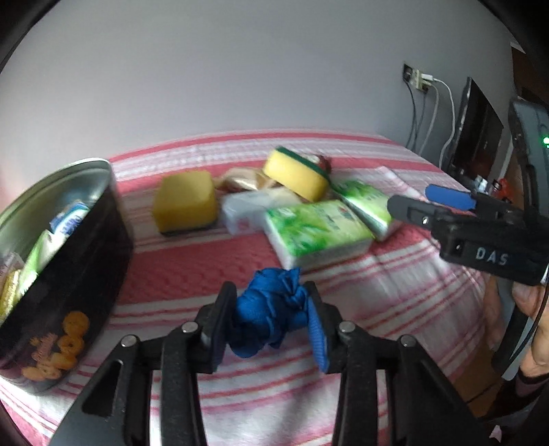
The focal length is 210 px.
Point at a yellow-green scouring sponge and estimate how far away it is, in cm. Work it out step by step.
Location: (297, 173)
Edge pixels: (268, 156), (327, 192)
Span in the image = √((327 − 268)² + (192 − 156)²) = 69 px
Real span ≈ 5.9 cm
Depth = focal length × real span / span in the image = 210 × 5.9 / 69 = 18.0 cm
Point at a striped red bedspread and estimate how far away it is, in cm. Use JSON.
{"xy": [192, 271], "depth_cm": 14.7}
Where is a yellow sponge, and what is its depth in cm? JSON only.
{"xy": [185, 202], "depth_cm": 16.2}
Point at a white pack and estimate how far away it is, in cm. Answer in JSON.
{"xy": [244, 211], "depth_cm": 16.6}
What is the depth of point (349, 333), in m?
0.071
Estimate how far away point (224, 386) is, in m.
0.089
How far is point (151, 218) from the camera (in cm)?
19.4
